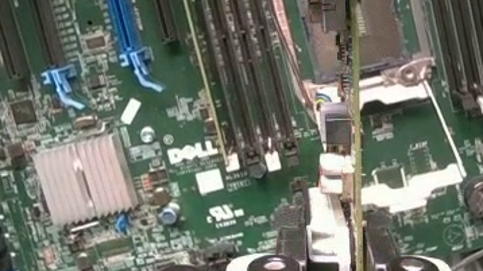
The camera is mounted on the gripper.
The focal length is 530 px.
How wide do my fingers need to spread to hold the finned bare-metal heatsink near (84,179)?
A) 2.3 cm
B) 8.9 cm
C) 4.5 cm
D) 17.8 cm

C)

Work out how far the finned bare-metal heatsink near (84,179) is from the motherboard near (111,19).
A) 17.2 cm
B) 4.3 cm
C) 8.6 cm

C)

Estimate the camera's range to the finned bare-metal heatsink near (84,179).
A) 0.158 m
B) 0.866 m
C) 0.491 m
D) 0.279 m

D)

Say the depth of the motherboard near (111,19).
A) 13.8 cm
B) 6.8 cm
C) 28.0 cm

C)

